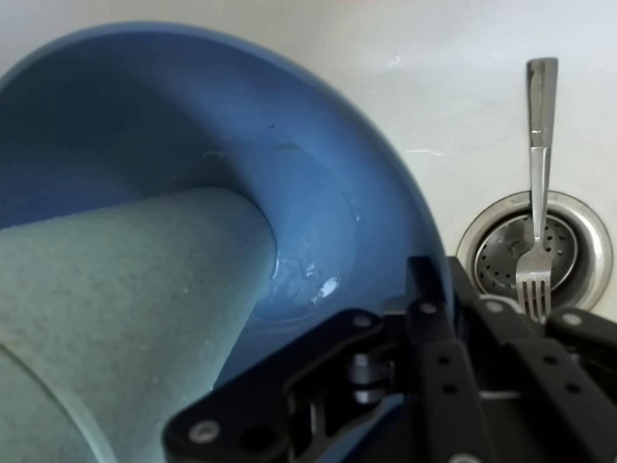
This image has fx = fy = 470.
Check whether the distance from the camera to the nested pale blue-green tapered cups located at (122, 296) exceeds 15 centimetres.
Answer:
No
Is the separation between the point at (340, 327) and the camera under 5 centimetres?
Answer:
No
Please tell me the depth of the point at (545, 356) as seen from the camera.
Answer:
The point at (545, 356) appears at a camera distance of 9.4 centimetres.
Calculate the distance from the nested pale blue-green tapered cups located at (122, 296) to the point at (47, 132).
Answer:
The distance of the nested pale blue-green tapered cups located at (122, 296) from the point at (47, 132) is about 9.6 centimetres.
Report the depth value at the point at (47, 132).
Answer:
Relative to the camera, the point at (47, 132) sits at a depth of 18.4 centimetres.
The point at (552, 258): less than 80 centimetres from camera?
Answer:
Yes
